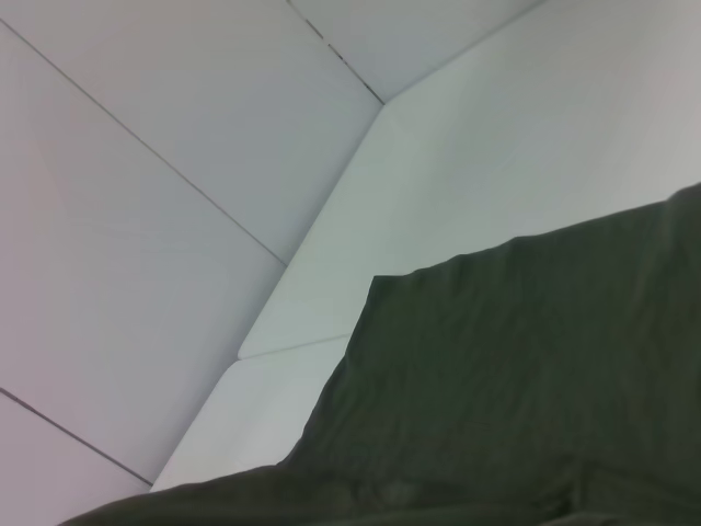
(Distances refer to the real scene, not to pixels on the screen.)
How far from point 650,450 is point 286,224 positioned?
31.71 inches

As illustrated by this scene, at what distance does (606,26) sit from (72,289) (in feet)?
2.437

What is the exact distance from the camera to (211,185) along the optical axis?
1.041 metres

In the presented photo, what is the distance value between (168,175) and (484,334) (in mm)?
642

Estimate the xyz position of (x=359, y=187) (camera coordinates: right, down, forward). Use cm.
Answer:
(0.4, -11.8, 100.3)

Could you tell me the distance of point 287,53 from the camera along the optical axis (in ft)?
3.771

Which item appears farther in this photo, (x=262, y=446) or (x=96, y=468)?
(x=96, y=468)

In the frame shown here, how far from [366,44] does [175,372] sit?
62.8 cm

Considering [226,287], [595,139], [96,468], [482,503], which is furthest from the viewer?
[226,287]

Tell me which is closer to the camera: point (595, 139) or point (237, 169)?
point (595, 139)

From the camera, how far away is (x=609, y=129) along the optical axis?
606 mm

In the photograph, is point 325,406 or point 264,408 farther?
point 264,408

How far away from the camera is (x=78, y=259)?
3.001ft

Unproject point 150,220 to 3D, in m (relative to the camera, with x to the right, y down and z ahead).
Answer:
(-0.303, -0.066, 0.979)

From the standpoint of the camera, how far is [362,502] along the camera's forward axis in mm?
511

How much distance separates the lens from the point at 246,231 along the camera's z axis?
3.476 ft

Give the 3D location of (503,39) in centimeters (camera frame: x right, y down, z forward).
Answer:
(21.2, -32.9, 97.2)

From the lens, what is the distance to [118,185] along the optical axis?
96.4 cm

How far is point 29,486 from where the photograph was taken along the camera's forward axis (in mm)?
824

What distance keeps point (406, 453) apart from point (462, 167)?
0.390m

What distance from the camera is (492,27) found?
3.306ft

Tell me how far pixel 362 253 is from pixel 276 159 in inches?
13.62

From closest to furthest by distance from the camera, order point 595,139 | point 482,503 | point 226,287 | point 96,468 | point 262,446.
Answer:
point 482,503, point 595,139, point 262,446, point 96,468, point 226,287
